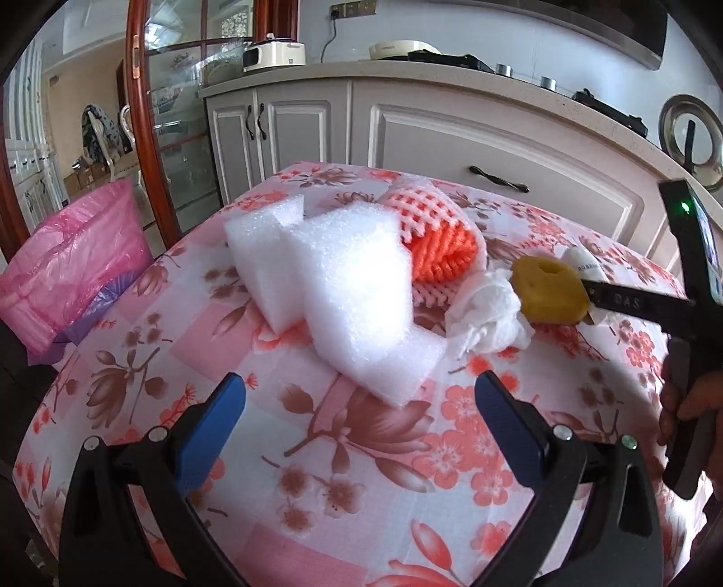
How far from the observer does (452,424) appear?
0.441ft

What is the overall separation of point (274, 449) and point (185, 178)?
1439 millimetres

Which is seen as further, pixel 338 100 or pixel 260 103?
pixel 260 103

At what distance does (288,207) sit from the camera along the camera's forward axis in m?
0.20

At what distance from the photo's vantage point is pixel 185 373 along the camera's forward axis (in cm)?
14.9

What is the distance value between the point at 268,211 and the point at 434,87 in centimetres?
47.5

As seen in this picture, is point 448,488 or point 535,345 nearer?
point 448,488

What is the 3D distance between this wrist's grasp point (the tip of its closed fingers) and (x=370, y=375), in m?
0.01

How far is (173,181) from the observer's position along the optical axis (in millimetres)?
1039

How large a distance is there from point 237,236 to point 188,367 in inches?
3.75

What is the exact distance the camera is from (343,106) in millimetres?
563

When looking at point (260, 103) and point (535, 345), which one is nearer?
point (535, 345)

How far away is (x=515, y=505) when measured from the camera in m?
0.10

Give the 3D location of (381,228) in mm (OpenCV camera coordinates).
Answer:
(9, -31, 122)

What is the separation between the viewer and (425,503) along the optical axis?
4.09 inches

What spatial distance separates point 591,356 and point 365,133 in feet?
2.08

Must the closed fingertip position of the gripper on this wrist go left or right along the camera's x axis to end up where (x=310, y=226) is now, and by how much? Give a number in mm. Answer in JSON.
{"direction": "left", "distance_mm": 21}

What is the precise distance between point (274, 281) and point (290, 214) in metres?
0.07

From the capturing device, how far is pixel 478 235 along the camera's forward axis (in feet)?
0.57

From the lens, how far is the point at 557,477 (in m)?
0.05

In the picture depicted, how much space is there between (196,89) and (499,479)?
157.1cm

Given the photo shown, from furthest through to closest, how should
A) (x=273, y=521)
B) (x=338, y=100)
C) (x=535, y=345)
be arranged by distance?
(x=338, y=100) > (x=535, y=345) > (x=273, y=521)

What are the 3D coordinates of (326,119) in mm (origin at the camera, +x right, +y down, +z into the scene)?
(-90, -462, 615)

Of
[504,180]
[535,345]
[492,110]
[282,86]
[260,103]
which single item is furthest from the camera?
[260,103]

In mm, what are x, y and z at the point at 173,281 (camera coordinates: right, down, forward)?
(-169, -14, 210)

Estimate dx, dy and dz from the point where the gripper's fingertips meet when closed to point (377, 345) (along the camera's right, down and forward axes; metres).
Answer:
(0.008, -0.011, 0.005)

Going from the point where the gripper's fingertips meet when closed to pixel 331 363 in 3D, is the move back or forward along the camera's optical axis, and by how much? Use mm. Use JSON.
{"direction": "forward", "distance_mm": 26}
